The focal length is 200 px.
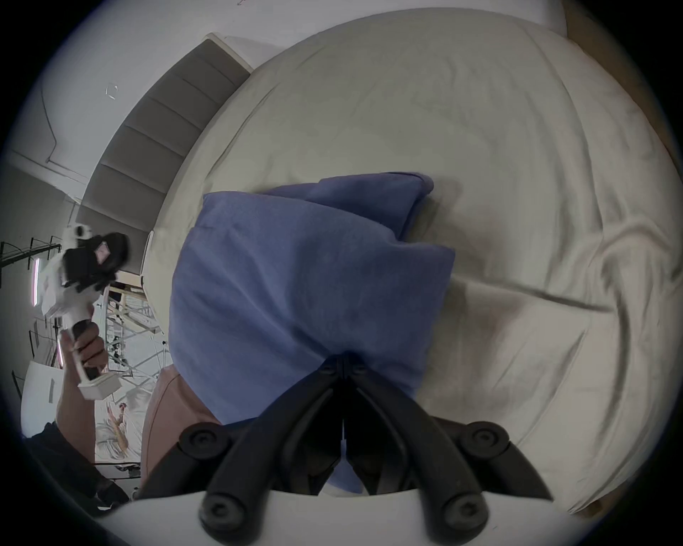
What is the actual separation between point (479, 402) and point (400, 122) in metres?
0.201

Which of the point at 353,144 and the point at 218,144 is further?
the point at 218,144

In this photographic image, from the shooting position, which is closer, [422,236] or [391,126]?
[422,236]

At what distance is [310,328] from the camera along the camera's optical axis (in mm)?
109

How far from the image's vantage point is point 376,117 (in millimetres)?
144

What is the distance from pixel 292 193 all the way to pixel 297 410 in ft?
0.490

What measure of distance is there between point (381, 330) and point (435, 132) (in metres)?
0.144

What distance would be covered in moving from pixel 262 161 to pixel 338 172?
0.401 ft

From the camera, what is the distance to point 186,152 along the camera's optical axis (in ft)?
1.839

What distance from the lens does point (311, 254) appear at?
0.377 feet

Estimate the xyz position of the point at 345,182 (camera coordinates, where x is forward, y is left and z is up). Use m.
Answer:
(0.123, -0.003, 0.059)

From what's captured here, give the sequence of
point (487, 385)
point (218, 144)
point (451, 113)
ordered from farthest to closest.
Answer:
point (218, 144)
point (451, 113)
point (487, 385)

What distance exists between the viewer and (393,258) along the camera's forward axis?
3.83 inches

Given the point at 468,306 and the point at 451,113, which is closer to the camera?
the point at 468,306

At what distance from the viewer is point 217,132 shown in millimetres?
386

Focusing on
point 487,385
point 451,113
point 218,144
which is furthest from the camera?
point 218,144

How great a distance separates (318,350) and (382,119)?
18.5 cm

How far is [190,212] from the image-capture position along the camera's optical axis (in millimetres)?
299

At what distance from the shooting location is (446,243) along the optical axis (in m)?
0.101

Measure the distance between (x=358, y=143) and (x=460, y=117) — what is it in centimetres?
8.9

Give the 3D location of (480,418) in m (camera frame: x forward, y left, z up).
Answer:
(0.071, -0.074, -0.077)

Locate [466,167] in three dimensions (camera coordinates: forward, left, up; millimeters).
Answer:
(102, -80, 68)

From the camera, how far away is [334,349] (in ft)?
0.337
